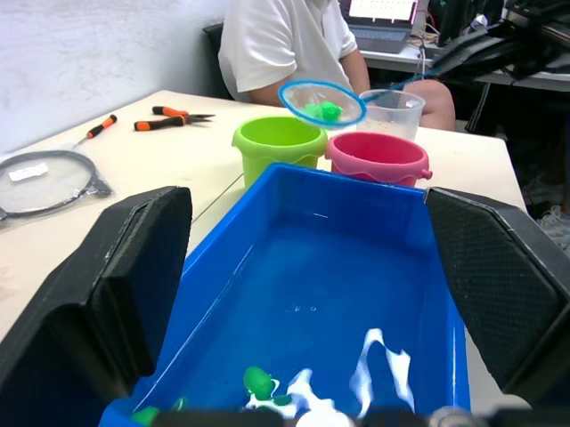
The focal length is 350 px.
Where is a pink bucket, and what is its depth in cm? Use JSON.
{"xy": [386, 156], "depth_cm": 42.3}
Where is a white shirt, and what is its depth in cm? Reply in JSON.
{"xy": [276, 40], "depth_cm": 84.6}
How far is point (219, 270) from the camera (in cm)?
28.7
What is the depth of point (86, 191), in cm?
45.5
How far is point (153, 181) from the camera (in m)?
0.49
